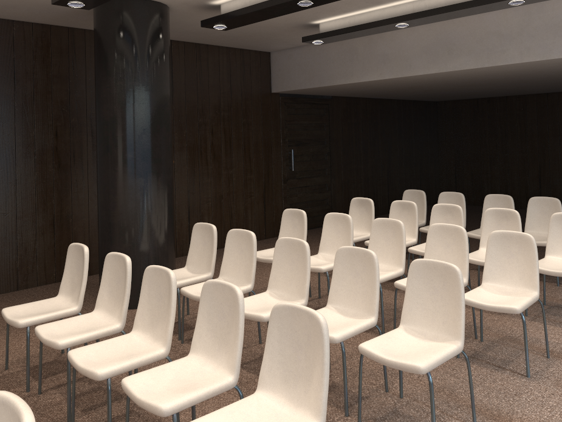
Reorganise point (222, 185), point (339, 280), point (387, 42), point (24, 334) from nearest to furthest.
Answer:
point (339, 280) < point (24, 334) < point (387, 42) < point (222, 185)

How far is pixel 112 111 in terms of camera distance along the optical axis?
535cm

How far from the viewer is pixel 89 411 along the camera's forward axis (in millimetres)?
3603

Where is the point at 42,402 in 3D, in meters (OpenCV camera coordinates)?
(-1.55, 1.23, 3.74)

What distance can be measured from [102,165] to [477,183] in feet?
30.2

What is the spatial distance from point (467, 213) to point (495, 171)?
147 cm

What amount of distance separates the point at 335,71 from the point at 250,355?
484 cm

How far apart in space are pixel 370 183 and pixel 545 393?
24.8 feet

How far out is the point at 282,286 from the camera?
429cm

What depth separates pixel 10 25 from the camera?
19.7 ft

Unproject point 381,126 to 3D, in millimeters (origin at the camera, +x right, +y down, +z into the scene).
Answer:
(2141, -1785, 11133)

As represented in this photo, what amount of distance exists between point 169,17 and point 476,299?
4.54m

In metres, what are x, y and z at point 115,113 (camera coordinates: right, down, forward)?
(-1.69, -0.99, 5.35)

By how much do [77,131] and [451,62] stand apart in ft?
15.7

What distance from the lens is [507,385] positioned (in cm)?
372

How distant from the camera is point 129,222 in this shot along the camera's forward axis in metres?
5.49

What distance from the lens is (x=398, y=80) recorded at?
7.47 metres

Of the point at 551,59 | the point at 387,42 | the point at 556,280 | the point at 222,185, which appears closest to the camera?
the point at 551,59

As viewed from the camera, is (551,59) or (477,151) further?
(477,151)

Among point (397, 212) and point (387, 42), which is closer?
point (397, 212)

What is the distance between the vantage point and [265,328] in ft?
16.2

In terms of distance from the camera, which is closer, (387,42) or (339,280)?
(339,280)

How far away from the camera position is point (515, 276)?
421 cm
